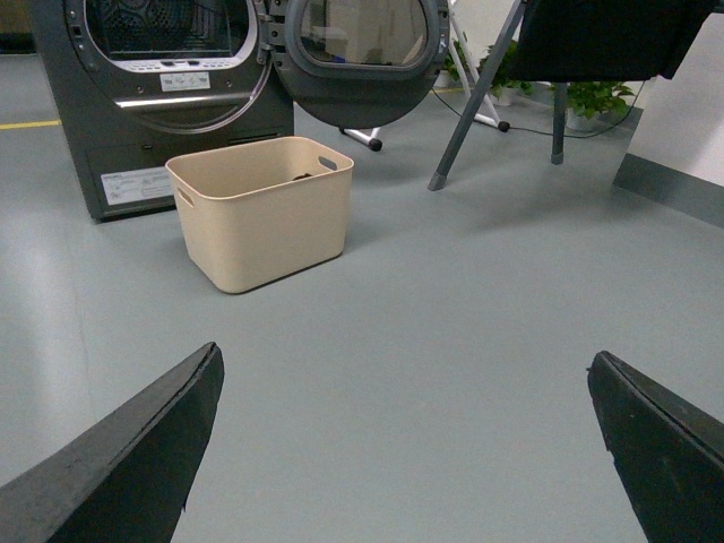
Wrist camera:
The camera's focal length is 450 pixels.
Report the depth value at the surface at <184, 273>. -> 1.048 metres
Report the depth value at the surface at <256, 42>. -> 1.172 metres
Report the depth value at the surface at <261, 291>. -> 1.008 metres
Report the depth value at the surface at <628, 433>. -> 0.086 metres
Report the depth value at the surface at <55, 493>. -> 0.059 metres
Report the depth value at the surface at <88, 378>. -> 0.771 metres
